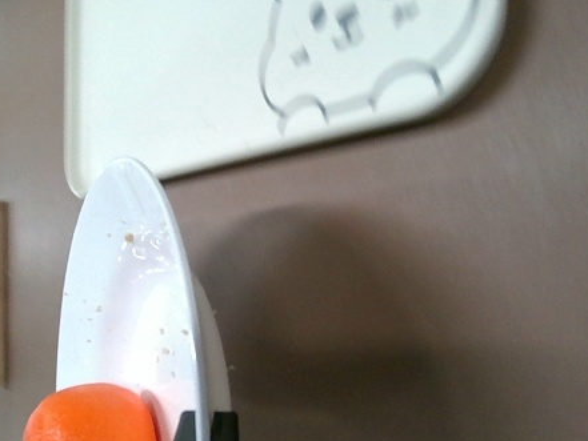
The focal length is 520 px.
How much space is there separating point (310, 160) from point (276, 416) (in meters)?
0.13

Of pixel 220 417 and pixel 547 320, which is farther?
pixel 547 320

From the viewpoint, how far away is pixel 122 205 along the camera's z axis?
0.25 m

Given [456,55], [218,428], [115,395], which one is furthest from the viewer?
[115,395]

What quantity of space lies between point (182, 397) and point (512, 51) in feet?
0.61

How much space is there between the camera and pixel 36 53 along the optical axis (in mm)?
553

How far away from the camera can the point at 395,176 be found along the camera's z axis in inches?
8.51

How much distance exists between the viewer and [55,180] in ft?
1.63

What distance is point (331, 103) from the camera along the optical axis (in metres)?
0.24

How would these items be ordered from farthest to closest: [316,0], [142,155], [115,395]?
[142,155], [316,0], [115,395]

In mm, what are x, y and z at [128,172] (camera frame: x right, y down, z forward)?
(-74, -22, 228)

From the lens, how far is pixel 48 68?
0.52 m

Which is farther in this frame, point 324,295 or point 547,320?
point 324,295

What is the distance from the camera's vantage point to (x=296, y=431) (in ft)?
0.80

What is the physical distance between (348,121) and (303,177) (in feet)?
0.12

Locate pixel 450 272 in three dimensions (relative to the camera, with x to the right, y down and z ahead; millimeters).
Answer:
(58, 20, 196)

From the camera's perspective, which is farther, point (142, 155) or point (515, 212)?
point (142, 155)

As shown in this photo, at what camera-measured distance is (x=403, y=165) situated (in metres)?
0.21

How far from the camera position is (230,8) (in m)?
0.30

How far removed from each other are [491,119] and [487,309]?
0.219 feet

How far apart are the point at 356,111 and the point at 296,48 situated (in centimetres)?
5.3

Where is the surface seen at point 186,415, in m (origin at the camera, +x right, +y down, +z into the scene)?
(-0.032, 0.058, 0.147)

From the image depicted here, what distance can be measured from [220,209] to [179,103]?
3.26 inches
